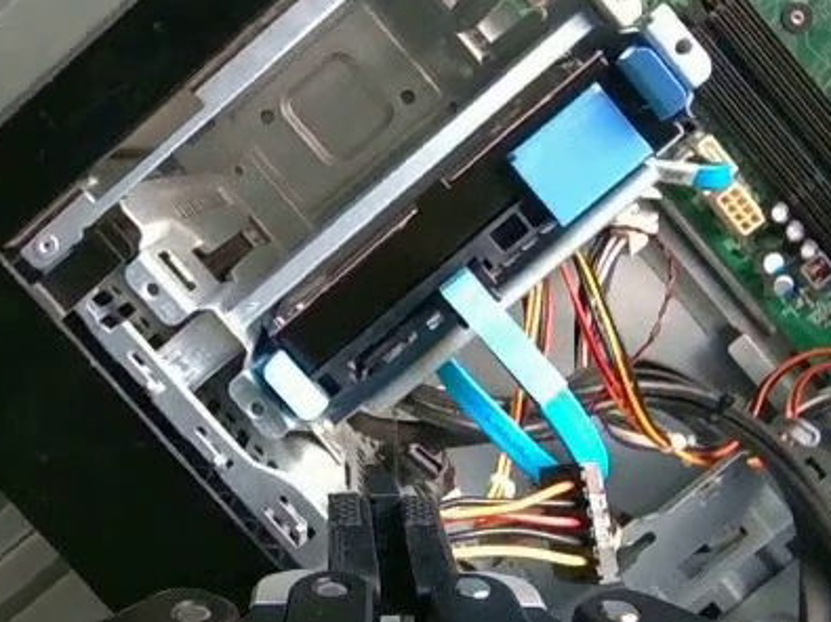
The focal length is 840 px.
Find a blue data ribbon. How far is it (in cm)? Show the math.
Position in the image: (468, 295)
Edges: (453, 275), (607, 467)
Size in pixels = √((607 − 453)² + (467 − 275)²) = 246 px
Real size ≈ 5.3 cm
Depth = focal length × real size ÷ size in pixels = 840 × 5.3 ÷ 246 = 18.1 cm
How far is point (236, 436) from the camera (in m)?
0.191
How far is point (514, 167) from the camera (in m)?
0.185
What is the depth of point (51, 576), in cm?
36.0
